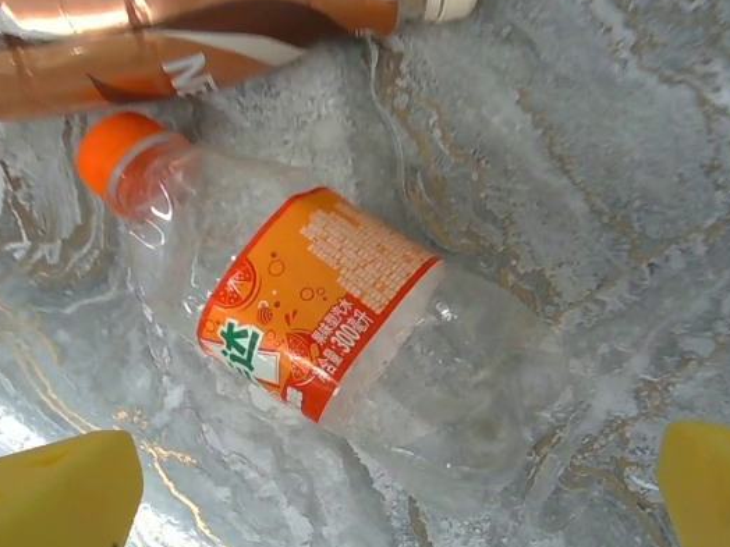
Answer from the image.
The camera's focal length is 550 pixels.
Question: Which image half, left or right, should the arm drop a lid in so it shares a side with the brown bottle located at (80,9)?
Answer: left

Question: If you stood in front of the camera, facing it, which way, left or right, would you turn your head to look straight at the brown bottle located at (80,9)?
Answer: right

